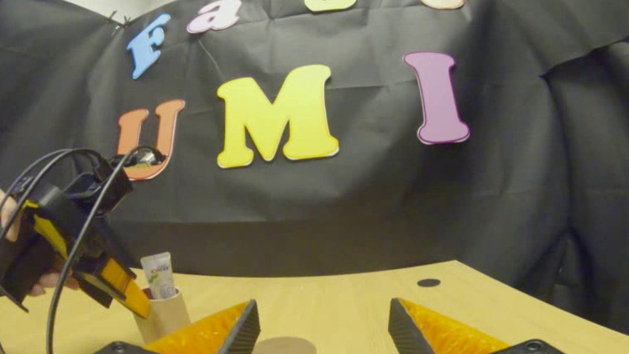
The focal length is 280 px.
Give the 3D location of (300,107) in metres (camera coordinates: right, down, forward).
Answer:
(-0.041, -0.222, 0.737)

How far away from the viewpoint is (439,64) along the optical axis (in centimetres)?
64.5

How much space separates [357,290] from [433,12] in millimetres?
1007

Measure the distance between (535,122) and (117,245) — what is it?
4.854 feet

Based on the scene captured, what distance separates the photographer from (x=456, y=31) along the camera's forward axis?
0.646 m

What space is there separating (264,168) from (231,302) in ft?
1.348

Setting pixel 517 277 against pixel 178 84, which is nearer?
pixel 517 277

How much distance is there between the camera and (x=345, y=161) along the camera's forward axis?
2.275ft

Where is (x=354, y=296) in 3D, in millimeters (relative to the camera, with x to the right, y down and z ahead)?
(87, 299, 534)

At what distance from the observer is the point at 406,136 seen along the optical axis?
2.161 ft

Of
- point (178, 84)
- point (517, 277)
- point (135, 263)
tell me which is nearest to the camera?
point (517, 277)

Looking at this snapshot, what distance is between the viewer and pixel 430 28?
680 mm

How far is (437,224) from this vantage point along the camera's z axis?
0.657 metres

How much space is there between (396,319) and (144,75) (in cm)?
121.4

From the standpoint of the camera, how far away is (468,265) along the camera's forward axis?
631 mm

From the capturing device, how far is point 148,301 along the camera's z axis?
0.291 m

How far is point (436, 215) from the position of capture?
2.154 feet

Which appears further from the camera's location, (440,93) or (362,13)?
(362,13)

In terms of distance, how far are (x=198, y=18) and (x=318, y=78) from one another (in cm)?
70.6

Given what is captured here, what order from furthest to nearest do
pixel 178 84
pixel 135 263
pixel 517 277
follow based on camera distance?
pixel 178 84, pixel 135 263, pixel 517 277

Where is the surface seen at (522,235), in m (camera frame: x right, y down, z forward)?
(0.597, 0.186, 0.580)

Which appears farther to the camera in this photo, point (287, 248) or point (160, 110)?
point (160, 110)

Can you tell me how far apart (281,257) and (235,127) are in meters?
0.449
